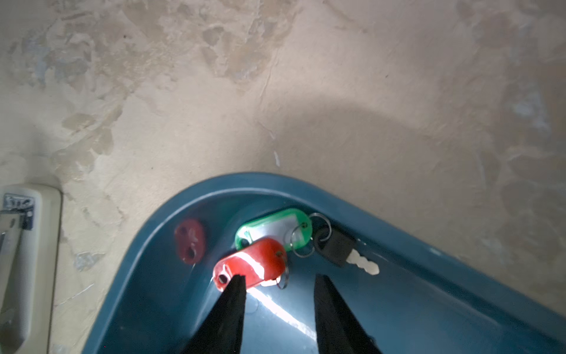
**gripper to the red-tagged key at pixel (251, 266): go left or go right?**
left

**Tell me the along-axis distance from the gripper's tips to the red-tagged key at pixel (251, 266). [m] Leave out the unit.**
0.020

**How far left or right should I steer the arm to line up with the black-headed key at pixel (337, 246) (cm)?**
right by 3.3

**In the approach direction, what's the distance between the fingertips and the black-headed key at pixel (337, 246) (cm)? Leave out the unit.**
2.3

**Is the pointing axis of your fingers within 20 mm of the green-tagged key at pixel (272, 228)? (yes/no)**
Yes.

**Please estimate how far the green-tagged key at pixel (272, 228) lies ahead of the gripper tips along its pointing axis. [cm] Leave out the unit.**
3.1

